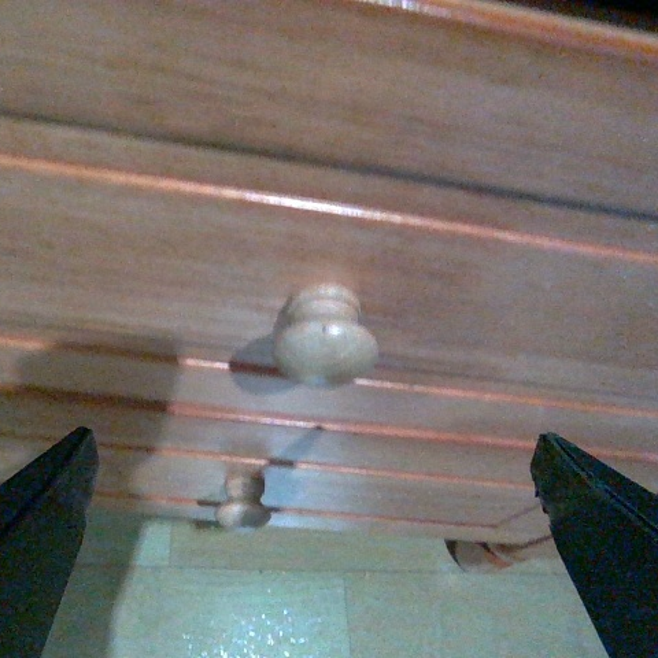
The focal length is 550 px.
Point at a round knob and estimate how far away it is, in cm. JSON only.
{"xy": [324, 346], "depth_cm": 11.9}
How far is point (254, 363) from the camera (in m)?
0.161
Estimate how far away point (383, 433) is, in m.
0.201
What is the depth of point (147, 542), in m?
0.406
